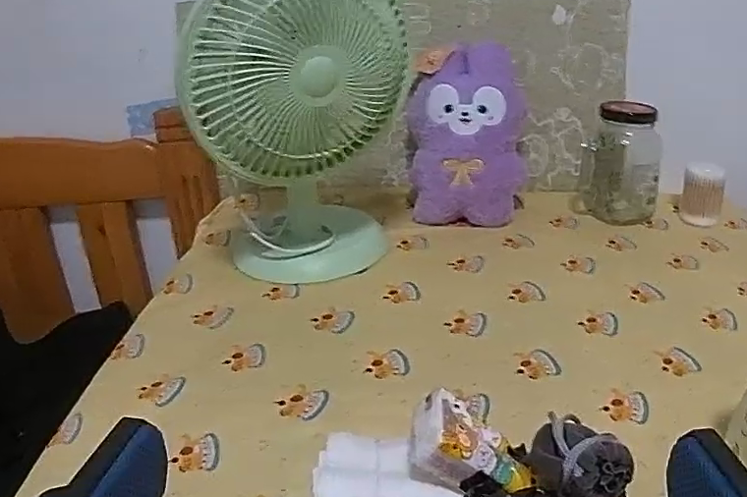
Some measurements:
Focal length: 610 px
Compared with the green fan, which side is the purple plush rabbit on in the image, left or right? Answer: right
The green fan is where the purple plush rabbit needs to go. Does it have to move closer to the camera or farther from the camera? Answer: closer
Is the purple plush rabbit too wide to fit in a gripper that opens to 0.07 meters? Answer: yes
